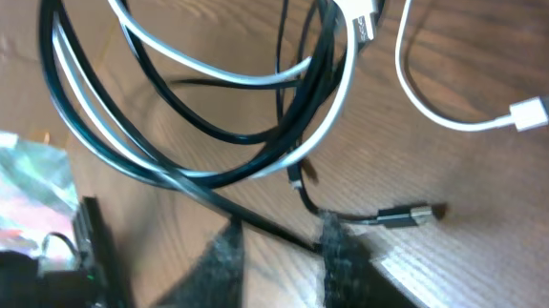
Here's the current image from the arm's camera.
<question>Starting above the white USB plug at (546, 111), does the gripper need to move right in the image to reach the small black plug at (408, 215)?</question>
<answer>no</answer>
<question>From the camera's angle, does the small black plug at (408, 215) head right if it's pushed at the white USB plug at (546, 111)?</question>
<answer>yes</answer>
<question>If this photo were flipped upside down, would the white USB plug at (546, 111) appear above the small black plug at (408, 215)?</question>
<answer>no</answer>
